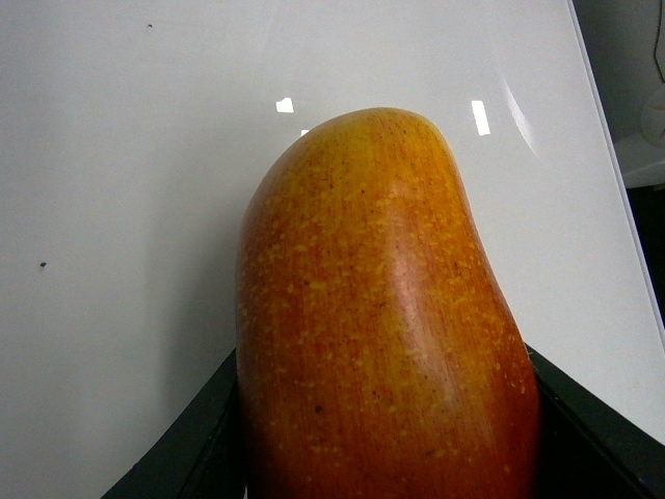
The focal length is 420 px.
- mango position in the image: (384, 313)
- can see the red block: False
